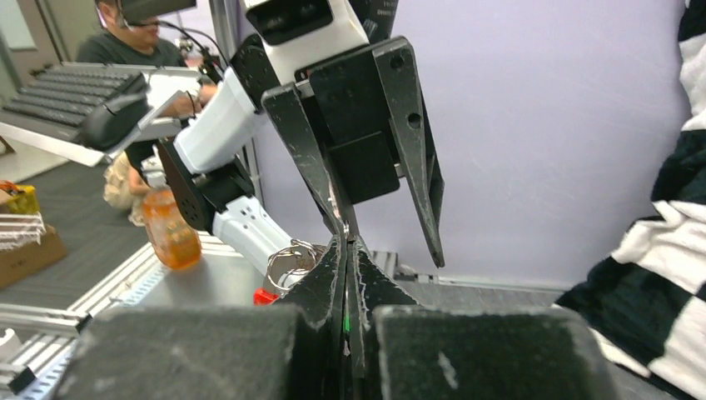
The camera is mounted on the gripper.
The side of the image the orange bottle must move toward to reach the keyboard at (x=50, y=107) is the left.
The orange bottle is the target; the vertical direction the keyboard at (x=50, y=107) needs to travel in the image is down.
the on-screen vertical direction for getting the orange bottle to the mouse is up
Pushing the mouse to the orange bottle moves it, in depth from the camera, farther
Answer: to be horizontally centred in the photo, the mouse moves right.
